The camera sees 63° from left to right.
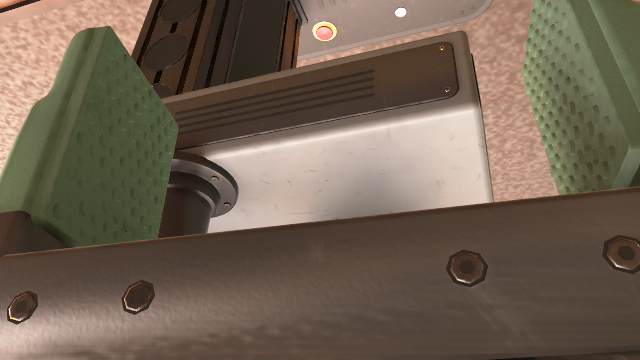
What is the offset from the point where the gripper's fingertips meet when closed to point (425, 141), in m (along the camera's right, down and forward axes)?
(0.073, 0.004, 0.241)

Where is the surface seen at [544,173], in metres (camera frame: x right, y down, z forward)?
(0.778, -0.023, 1.795)

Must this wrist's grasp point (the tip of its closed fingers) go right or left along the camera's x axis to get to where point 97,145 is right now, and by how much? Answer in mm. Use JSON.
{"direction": "left", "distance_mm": 49}

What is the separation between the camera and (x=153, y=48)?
643mm

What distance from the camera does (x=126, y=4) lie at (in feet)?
4.278

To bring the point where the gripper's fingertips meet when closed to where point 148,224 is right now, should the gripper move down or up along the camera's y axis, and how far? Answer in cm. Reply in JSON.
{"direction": "down", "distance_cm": 4.3}

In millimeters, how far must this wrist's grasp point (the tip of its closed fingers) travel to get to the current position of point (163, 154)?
51

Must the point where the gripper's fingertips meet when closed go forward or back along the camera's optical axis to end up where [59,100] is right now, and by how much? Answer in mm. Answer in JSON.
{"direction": "back", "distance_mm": 20}

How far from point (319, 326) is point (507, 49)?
4.710 feet

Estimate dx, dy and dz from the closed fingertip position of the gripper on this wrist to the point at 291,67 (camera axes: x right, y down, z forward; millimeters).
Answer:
(-52, -166, 782)

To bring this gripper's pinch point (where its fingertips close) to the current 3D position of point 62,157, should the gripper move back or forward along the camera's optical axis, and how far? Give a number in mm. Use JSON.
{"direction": "back", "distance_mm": 29}

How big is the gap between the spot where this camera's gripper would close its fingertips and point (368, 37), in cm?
95.0

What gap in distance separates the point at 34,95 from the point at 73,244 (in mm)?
1735

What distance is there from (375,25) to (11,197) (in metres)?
0.982

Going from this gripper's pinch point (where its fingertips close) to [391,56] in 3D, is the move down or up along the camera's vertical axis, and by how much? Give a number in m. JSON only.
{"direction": "up", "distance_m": 0.061}

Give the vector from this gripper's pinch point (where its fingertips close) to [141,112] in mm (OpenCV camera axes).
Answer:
(-46, 15, 1)

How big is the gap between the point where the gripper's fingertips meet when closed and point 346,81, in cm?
26.5

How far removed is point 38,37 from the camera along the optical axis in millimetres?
1406

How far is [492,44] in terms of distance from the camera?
53.17 inches

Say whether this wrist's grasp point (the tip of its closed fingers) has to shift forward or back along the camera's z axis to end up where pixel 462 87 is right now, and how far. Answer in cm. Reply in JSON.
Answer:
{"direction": "forward", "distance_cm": 22.2}
